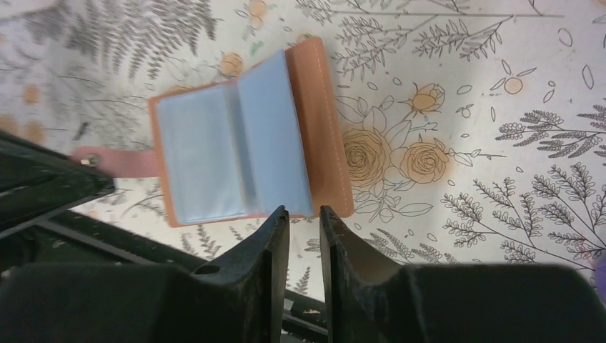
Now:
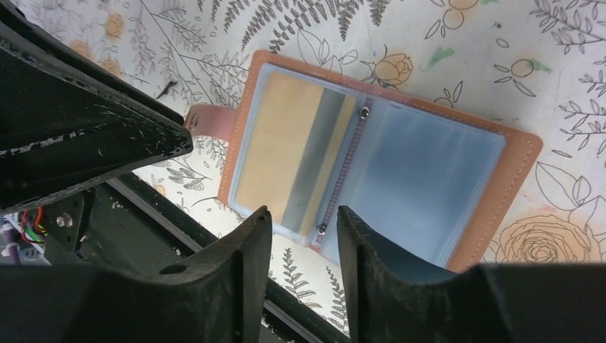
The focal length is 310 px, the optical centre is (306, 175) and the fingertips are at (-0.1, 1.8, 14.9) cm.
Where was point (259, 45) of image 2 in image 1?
[142, 76]
